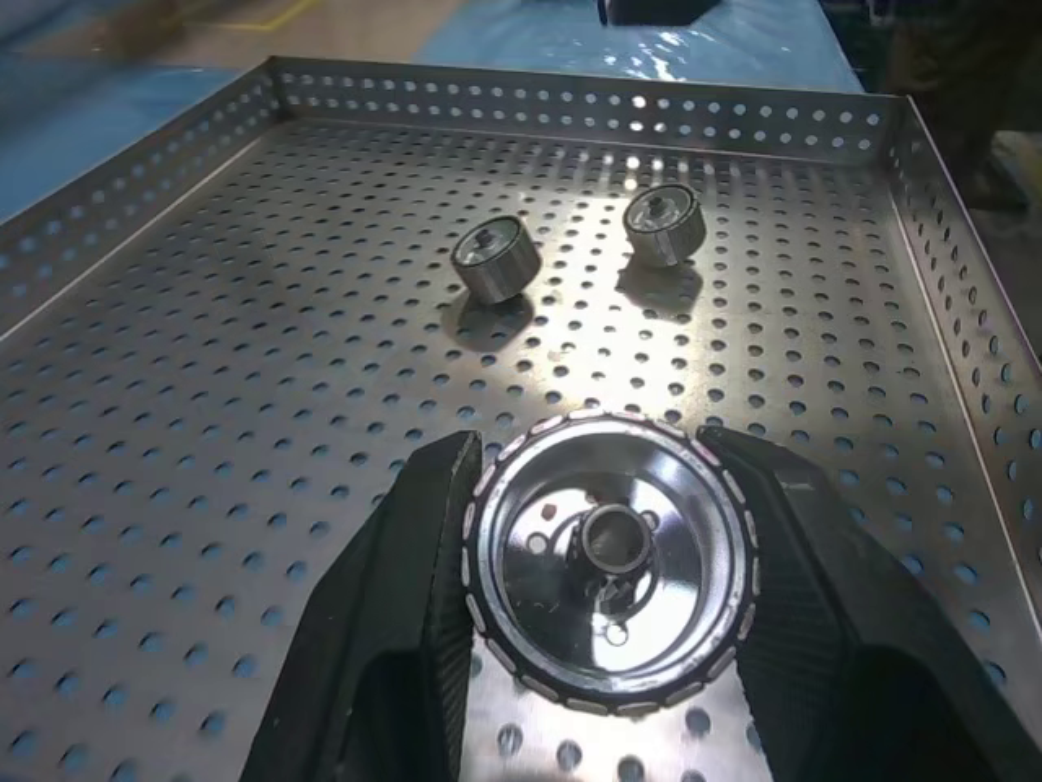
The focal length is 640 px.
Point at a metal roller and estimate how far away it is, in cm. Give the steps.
Location: (497, 261)
Edge pixels: (475, 227), (519, 292)
Span in the image = √((519 - 475)² + (292 - 227)²) = 78 px
True span ≈ 3.5 cm
Depth = focal length · true span / span in the image = 640 · 3.5 / 78 = 28.7 cm
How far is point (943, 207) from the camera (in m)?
0.29
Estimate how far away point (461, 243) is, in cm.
28.1
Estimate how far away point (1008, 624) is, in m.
0.17
